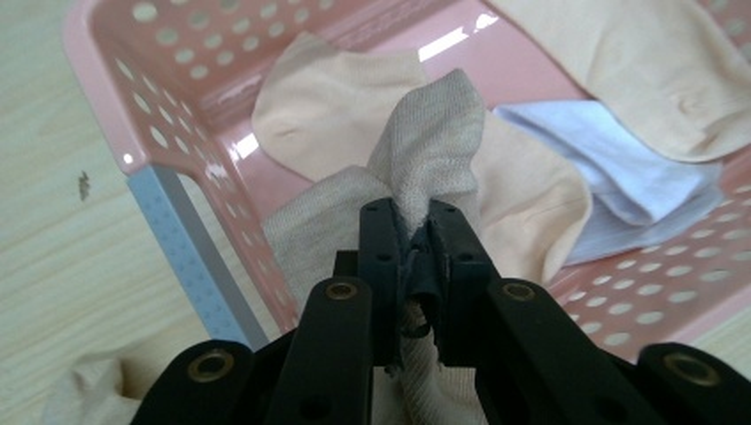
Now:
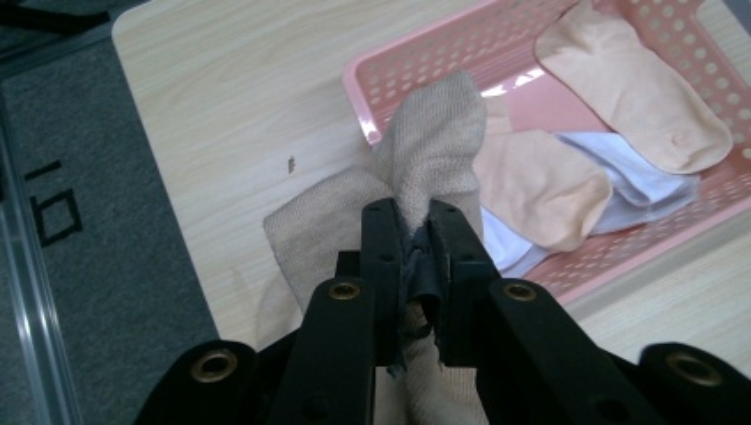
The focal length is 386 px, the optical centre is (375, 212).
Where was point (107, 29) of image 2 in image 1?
out of view
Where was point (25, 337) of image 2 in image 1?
out of view
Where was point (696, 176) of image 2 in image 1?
[718, 162]
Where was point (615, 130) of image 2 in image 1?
[593, 95]
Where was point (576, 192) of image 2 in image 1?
[534, 206]
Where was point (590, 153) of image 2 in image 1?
[555, 139]
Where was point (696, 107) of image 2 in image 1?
[718, 50]
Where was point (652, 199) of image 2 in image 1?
[656, 215]
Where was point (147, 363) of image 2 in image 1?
hidden
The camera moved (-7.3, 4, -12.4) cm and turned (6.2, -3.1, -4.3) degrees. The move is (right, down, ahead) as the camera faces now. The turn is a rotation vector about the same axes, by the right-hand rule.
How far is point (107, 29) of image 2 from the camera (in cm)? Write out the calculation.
Same point in image 1: out of view, so can't triangulate
Depth ≈ 110.3 cm
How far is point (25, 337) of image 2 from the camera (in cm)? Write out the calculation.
Same point in image 1: out of view, so can't triangulate
Depth ≈ 93.0 cm
